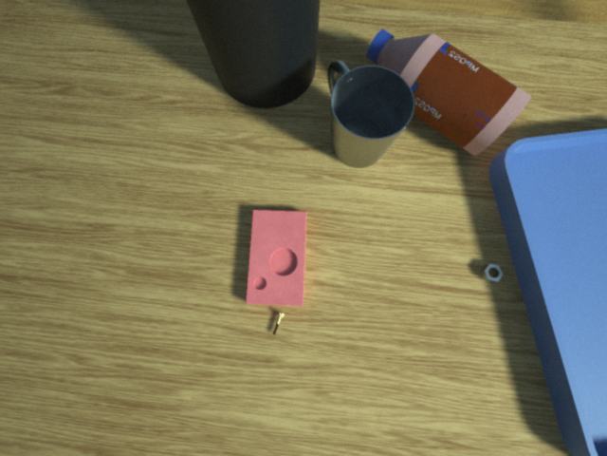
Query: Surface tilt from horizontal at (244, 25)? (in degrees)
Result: 90
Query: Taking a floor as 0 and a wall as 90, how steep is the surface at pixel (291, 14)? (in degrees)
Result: 89
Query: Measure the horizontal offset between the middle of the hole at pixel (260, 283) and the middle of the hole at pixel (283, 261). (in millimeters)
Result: 31
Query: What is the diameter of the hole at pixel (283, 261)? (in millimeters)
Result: 28
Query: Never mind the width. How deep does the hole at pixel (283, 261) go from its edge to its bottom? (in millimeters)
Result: 4
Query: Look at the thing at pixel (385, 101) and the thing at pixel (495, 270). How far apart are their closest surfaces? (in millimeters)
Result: 153
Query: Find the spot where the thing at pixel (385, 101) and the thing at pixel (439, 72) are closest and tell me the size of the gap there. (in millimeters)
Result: 18
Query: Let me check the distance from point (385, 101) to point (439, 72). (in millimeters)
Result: 53
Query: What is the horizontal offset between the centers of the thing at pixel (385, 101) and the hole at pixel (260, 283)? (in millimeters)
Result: 188
